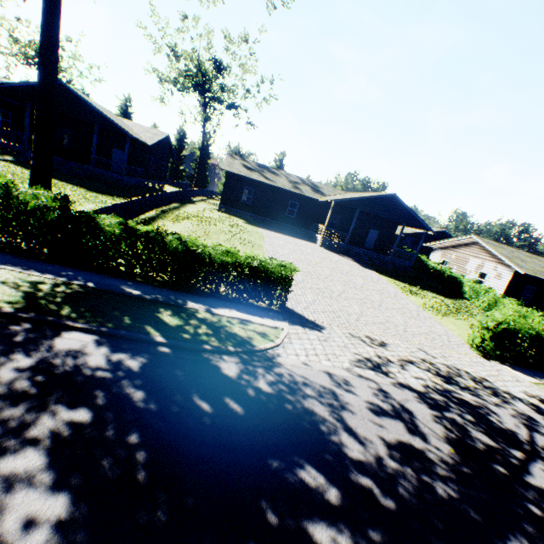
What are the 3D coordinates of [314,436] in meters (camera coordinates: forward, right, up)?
(5.11, 0.81, -3.09)

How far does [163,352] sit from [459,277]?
28.7 meters

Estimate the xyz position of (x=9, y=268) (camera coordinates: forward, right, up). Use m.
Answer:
(7.63, -7.35, 0.11)

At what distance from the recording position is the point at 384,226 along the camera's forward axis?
103 feet

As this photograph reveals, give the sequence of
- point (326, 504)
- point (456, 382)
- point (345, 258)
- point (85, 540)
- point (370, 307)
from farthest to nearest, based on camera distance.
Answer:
point (345, 258)
point (370, 307)
point (456, 382)
point (326, 504)
point (85, 540)

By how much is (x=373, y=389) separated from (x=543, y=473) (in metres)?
3.76

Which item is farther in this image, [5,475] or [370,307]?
[370,307]

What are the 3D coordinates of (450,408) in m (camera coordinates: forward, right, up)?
(7.48, 4.92, -3.75)

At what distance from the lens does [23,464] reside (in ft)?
11.0

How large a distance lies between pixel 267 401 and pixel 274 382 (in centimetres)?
68

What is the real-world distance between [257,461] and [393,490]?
92.2 inches

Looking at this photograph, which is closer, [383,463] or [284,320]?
[383,463]

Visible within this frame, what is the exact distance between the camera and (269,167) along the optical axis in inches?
1270

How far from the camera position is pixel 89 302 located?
714 centimetres

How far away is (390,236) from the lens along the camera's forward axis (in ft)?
104

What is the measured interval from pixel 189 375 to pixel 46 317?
11.4 ft

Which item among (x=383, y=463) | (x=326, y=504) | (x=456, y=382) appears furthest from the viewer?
(x=456, y=382)

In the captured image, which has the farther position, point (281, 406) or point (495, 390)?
point (495, 390)

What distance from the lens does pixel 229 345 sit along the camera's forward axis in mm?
7113

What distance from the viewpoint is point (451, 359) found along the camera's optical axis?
1111 centimetres

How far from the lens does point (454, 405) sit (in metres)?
7.66

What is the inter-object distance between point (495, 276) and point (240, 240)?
2400 centimetres

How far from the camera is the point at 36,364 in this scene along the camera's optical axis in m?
4.87
